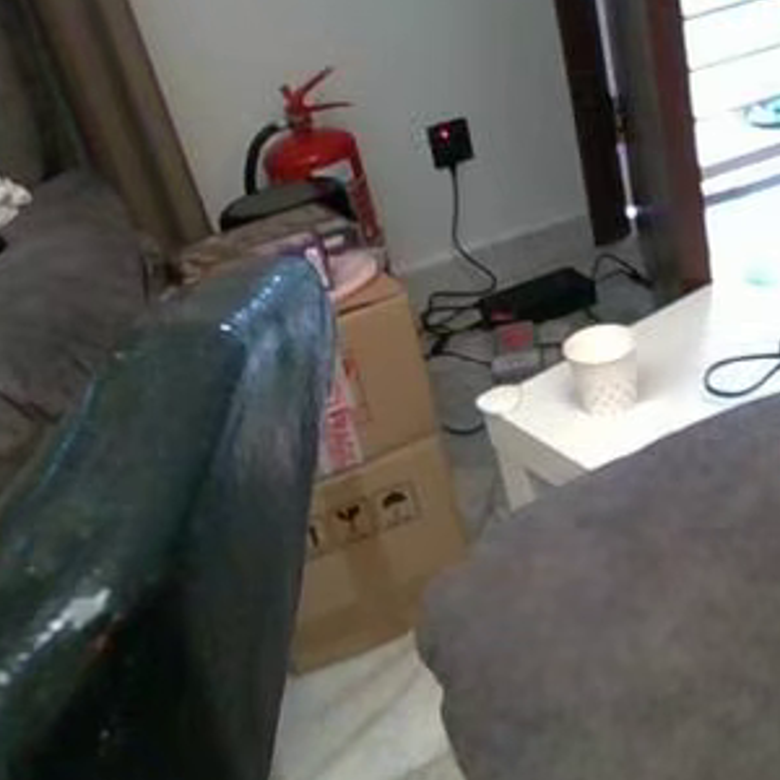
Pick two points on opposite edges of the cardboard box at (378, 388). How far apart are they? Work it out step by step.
Actual size ≈ 19.2 cm
Opposite edges: (378, 279), (378, 456)
Size in pixels = 456 - 279 = 177 px
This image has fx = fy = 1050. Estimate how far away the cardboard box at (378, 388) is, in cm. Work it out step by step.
Depth = focal length × actual size / size in pixels = 1050 × 19.2 / 177 = 113.9 cm
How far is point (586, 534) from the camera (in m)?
0.450
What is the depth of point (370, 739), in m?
1.094
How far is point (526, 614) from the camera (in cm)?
42.6
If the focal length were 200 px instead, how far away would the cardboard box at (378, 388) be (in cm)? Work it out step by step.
Depth = focal length × actual size / size in pixels = 200 × 19.2 / 177 = 21.7 cm
